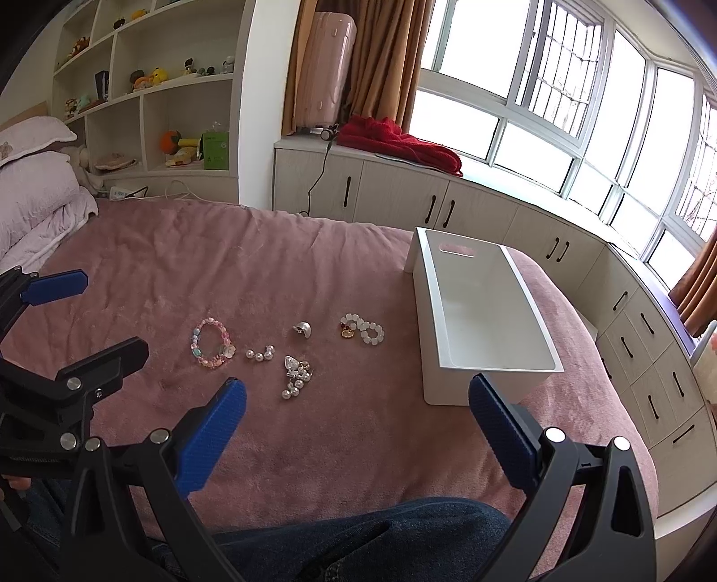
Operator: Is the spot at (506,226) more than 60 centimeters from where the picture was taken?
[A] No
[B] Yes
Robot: B
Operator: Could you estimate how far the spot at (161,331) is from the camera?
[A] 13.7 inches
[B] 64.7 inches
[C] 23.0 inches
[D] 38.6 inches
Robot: A
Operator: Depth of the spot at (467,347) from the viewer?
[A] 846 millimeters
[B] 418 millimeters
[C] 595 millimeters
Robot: B
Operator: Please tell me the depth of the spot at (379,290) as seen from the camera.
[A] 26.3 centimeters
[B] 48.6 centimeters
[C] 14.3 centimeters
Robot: B
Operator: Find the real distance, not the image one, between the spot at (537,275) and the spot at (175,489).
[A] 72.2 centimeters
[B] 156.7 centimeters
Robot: A
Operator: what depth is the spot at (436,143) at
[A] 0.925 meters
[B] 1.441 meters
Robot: B
